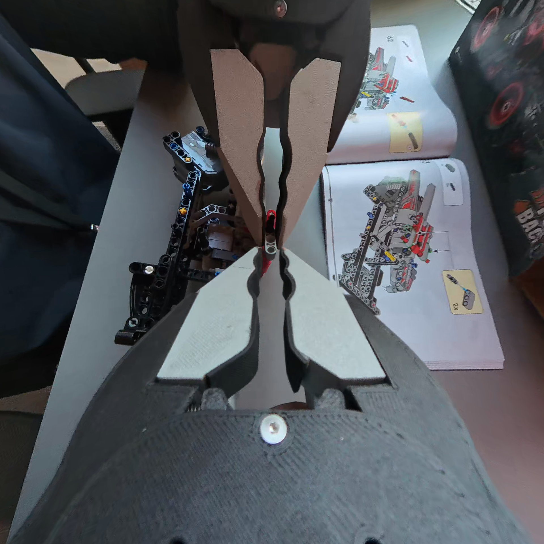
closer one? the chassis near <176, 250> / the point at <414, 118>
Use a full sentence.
Weighing the chassis near <176, 250> against the point at <414, 118> for camera distance, the nearer is the chassis near <176, 250>.
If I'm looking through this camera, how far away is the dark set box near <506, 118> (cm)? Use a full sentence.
The depth of the dark set box near <506, 118> is 19.3 cm.
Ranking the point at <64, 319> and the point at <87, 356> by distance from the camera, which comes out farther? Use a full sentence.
Comparing the point at <64, 319> with the point at <87, 356>, the object at greater depth is the point at <64, 319>.
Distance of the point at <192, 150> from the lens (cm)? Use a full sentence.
The distance from the camera to the point at <192, 150> is 18.0 cm.
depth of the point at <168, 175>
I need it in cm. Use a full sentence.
Measured from the camera, the point at <168, 175> is 24.3 cm away.
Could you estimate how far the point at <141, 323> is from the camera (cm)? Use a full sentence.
Relative to the camera, the point at <141, 323> sits at a depth of 13.2 cm.
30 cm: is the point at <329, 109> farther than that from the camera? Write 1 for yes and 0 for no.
0
